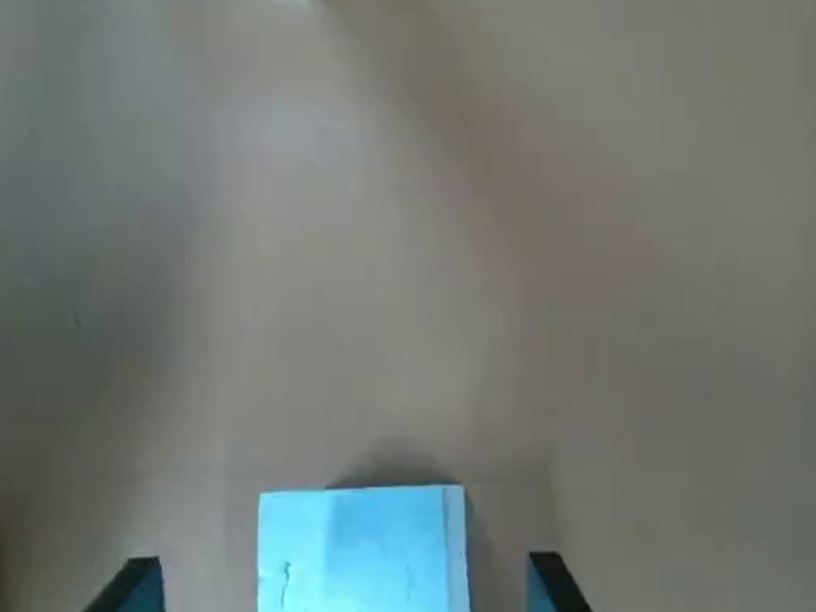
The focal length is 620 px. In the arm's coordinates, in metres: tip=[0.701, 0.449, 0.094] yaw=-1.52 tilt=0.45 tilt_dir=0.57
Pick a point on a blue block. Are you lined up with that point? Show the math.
Blue block: at (363, 568)
Going straight down, the gripper lands at: (375, 553)
Offset right in the image ≈ -0.004 m
Offset up in the image ≈ -0.004 m
Image right, in the arm's axes = (cos(yaw), sin(yaw)) = (cos(-1.52), sin(-1.52)) = (0.051, -0.999)
Image up, in the arm's axes = (-sin(yaw), cos(yaw)) = (0.999, 0.051)
Move = offset right · image right + offset up · image up = -0.004 · (0.051, -0.999) + (-0.004) · (0.999, 0.051) = (-0.004, 0.004) m
Goal = tip + move = (0.701, 0.449) + (-0.004, 0.004) = (0.697, 0.453) m
Distance to move = √((-0.004)² + 0.004²) = 0.006 m
Lined up (within 0.02 m)? 0.006 < 0.02, so yes
